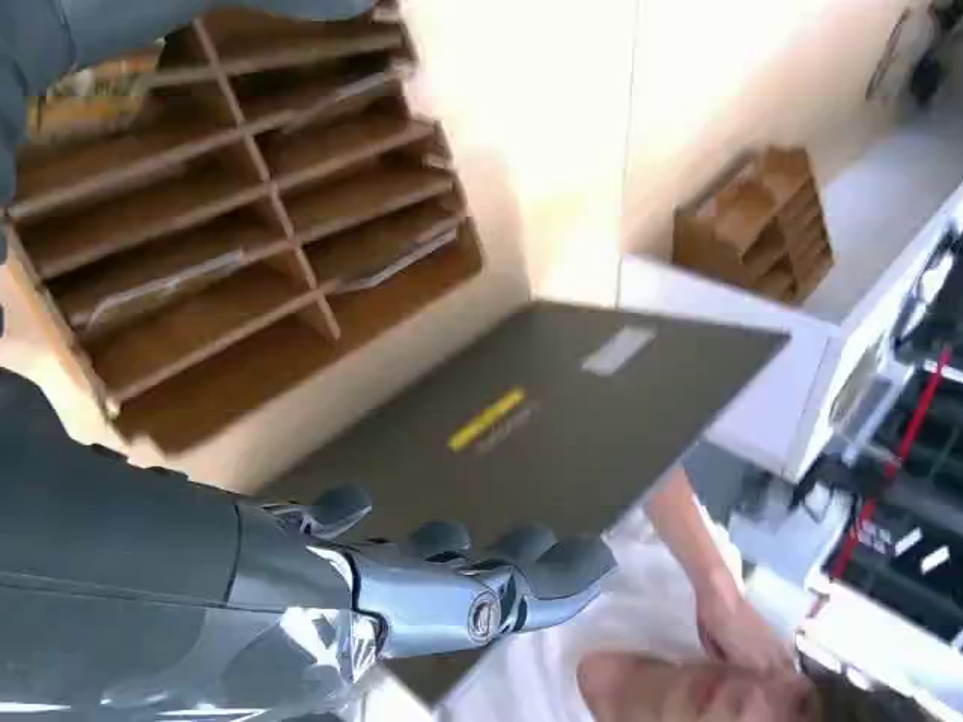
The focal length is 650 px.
<question>How about the rack near x=243, y=232, does it exceed 6 centimeters across?</question>
<answer>Yes.</answer>
<question>What depth does the camera see the rack near x=243, y=232 at? Tell me briefly.</question>
<answer>The range from the camera to the rack near x=243, y=232 is 31.7 centimeters.</answer>
